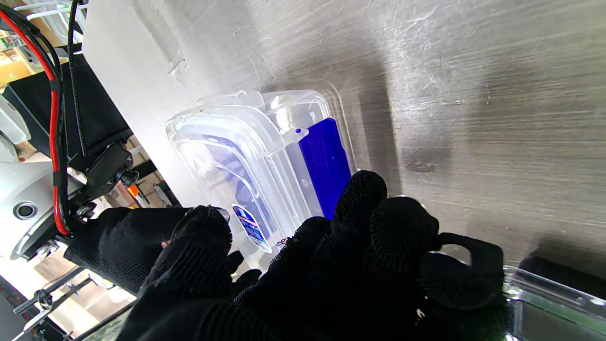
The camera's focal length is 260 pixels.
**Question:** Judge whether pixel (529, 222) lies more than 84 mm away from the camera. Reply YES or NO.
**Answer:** YES.

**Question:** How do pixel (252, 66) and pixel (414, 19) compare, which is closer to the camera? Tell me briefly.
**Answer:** Pixel (414, 19) is nearer.

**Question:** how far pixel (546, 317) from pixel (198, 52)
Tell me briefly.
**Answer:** I get 332 mm.

